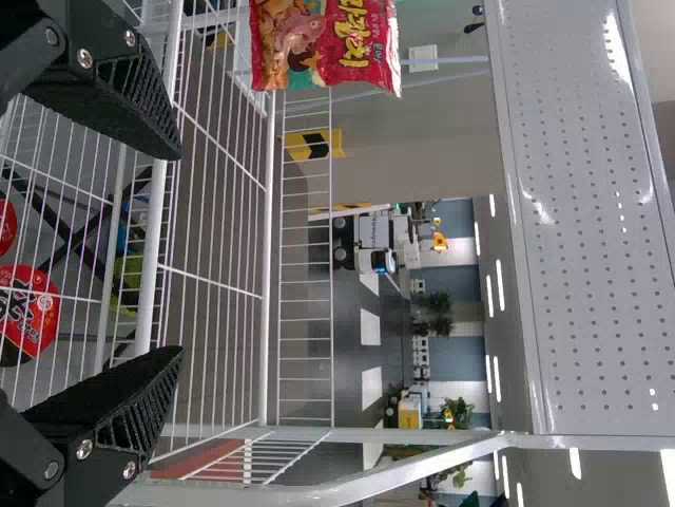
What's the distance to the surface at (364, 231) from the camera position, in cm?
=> 467.3
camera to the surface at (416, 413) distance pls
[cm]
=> 774.1
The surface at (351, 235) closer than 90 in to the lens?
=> nope
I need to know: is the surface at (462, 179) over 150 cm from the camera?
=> yep
